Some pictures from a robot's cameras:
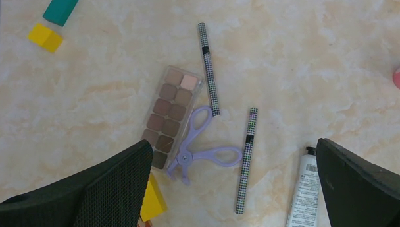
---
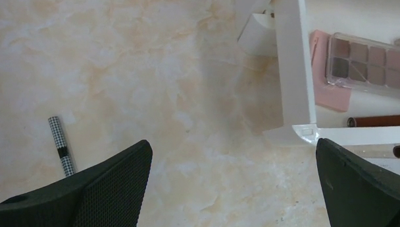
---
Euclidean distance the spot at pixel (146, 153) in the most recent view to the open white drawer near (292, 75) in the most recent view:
0.154 m
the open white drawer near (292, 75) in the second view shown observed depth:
0.242 m
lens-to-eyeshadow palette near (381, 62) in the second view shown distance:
0.270 m
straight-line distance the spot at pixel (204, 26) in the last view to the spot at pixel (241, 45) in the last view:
0.055 m
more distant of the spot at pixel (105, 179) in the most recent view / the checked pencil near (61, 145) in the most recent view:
the checked pencil near (61, 145) in the most recent view
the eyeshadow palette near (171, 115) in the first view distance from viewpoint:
0.368 m
